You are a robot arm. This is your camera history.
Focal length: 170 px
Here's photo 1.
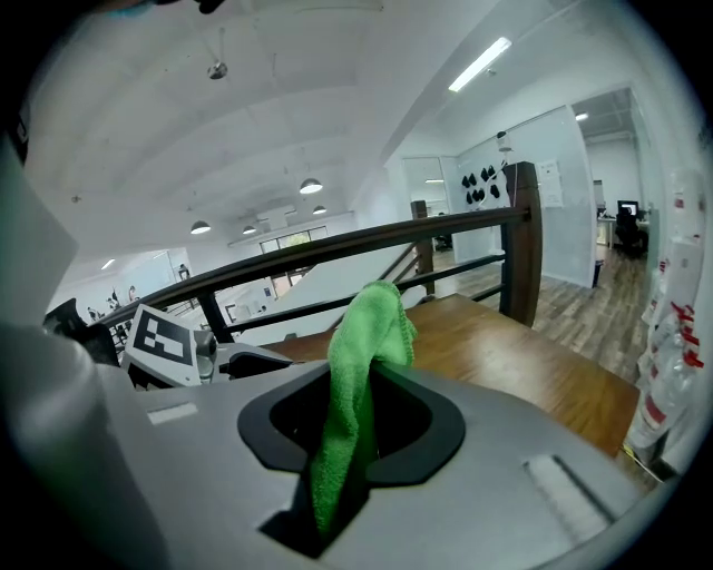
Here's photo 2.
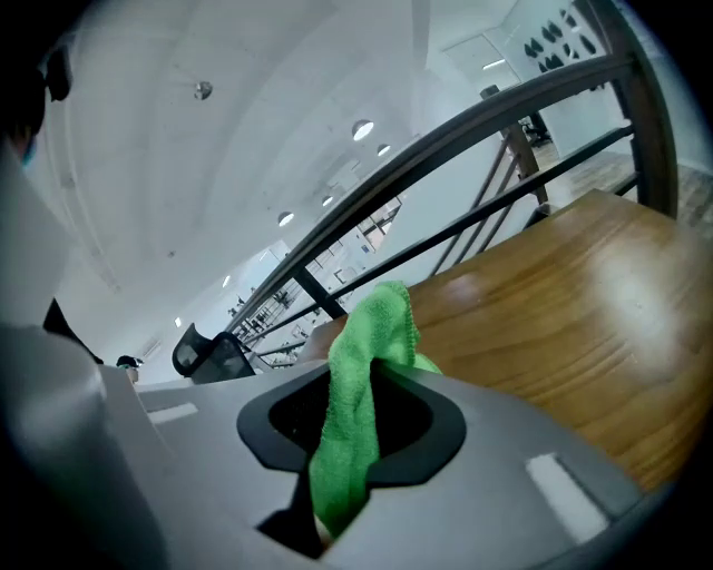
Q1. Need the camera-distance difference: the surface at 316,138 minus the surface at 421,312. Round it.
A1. roughly 333 centimeters

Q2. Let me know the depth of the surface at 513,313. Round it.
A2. roughly 20 centimeters

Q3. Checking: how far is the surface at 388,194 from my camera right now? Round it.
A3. roughly 40 centimeters

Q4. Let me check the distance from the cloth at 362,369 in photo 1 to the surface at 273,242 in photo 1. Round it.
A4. roughly 733 centimeters

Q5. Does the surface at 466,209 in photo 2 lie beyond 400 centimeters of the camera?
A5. nope

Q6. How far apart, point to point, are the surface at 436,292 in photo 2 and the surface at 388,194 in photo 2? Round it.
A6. roughly 27 centimeters

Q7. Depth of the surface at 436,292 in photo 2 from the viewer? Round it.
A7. roughly 36 centimeters

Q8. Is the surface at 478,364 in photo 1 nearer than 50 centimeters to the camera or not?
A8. yep

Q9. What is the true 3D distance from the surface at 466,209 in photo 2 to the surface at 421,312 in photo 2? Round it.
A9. roughly 176 centimeters

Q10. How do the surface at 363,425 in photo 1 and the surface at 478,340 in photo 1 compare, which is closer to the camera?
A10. the surface at 363,425 in photo 1

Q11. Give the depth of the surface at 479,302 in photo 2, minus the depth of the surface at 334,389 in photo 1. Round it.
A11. 18 centimeters

